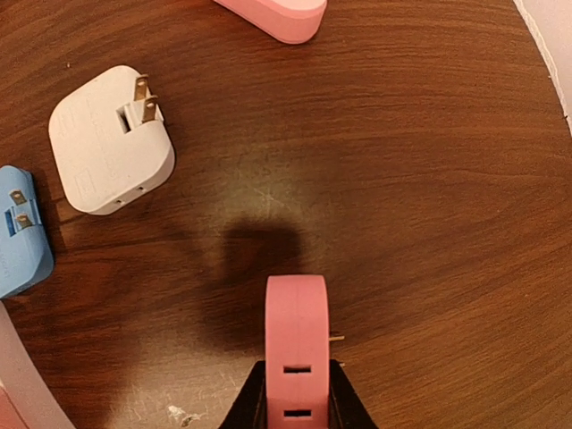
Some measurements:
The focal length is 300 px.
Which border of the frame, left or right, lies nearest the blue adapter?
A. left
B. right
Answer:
A
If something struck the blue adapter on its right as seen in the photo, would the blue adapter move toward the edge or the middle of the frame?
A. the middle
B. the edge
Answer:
B
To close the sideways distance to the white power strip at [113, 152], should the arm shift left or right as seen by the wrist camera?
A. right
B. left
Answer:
B
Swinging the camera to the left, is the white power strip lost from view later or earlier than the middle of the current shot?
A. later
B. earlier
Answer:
A
